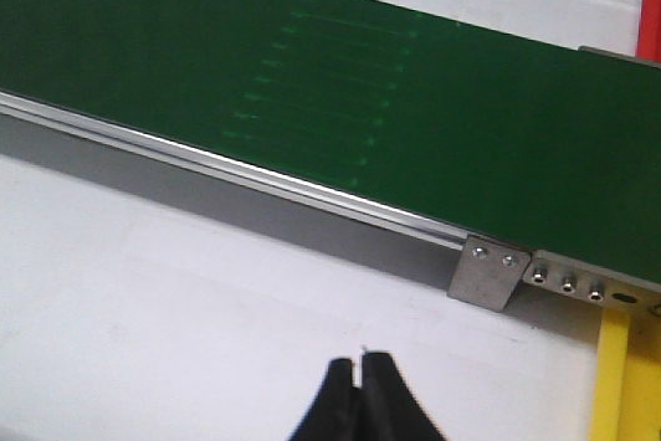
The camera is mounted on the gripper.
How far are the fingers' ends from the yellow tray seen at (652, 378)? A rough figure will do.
It measures 285 mm.
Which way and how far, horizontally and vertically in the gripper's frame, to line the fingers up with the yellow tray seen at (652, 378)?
Shift 162 mm right and 124 mm down.
